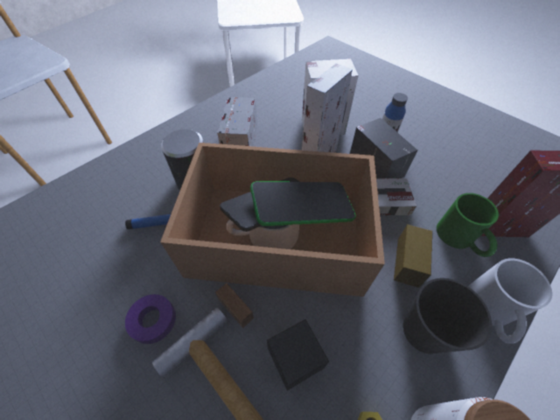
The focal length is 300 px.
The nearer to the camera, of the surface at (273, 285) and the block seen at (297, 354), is the block seen at (297, 354).
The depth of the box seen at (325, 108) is 52.9 cm.
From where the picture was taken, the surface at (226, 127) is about 61.8 cm away.
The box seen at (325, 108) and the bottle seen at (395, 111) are 20.3 cm apart.
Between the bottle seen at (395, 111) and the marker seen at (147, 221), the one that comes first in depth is the marker.
